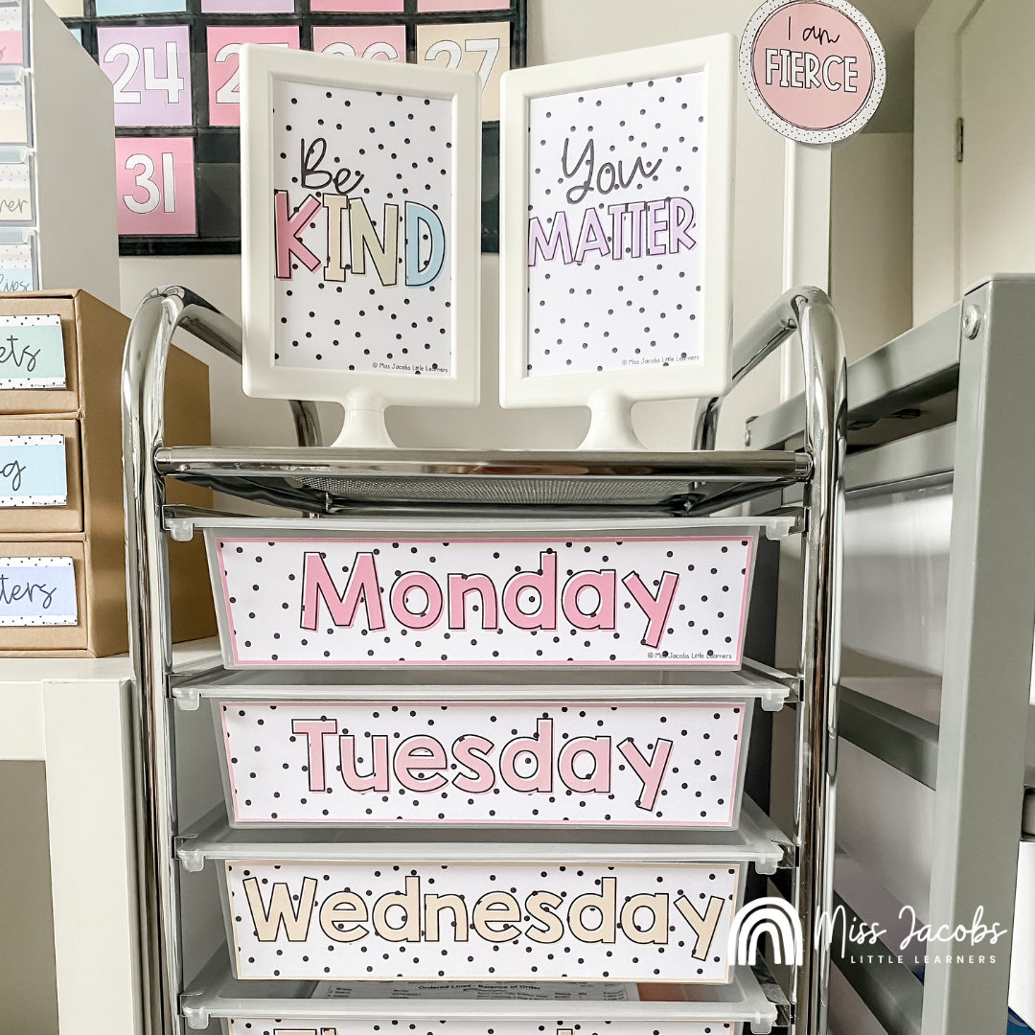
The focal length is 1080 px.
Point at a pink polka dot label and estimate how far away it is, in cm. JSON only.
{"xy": [483, 599], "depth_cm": 52.4}
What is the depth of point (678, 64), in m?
0.557
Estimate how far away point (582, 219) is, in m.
0.574
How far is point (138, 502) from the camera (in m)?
0.505
